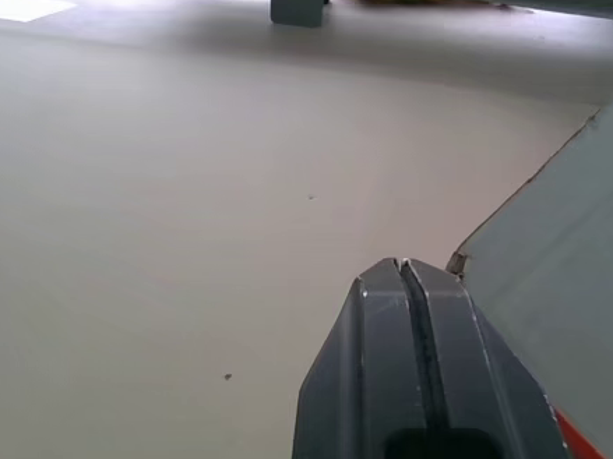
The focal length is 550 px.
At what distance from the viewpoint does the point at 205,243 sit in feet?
0.569

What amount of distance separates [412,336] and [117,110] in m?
0.224

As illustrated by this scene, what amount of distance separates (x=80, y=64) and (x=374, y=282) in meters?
0.284

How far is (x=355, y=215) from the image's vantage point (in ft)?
0.641

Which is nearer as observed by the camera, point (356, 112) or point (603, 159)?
point (603, 159)

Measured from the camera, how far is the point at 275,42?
1.259 ft

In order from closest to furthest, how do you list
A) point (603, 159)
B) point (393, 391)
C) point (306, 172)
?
point (393, 391) < point (603, 159) < point (306, 172)

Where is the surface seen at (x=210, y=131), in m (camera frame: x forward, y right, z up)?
(0.246, -0.041, 0.042)

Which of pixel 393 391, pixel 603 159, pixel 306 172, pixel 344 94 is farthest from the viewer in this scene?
pixel 344 94

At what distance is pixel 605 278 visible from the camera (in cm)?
11.7

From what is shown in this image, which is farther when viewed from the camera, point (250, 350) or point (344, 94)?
point (344, 94)

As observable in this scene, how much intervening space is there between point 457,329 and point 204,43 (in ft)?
1.088

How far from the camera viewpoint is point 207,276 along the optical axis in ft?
0.522

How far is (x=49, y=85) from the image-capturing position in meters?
0.283

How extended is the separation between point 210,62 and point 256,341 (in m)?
0.234

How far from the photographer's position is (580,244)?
0.404ft

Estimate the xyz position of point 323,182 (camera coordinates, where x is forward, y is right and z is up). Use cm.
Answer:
(21.6, 0.7, 1.8)

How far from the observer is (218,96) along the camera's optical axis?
0.284m

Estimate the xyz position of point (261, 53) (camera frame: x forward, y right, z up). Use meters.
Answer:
(0.357, -0.028, 0.111)

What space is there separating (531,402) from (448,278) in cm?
2.4

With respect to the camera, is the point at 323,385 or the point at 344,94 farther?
the point at 344,94

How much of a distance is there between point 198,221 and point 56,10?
29.5 cm

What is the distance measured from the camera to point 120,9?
0.422 meters
